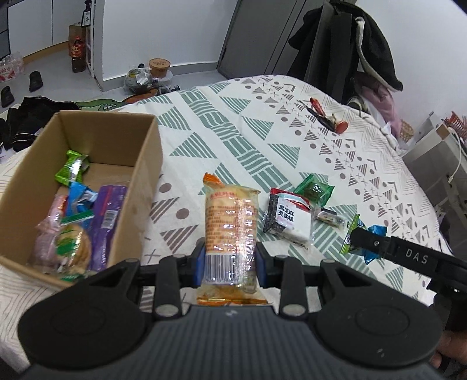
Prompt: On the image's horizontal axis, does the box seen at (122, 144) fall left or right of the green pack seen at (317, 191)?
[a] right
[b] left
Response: [b]

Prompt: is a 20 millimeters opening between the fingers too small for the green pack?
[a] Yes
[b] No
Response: [a]

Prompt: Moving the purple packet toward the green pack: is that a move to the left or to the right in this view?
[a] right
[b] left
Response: [a]

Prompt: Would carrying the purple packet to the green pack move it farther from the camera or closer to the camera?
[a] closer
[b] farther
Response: [b]

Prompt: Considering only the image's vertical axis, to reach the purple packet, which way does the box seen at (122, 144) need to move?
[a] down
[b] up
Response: [a]

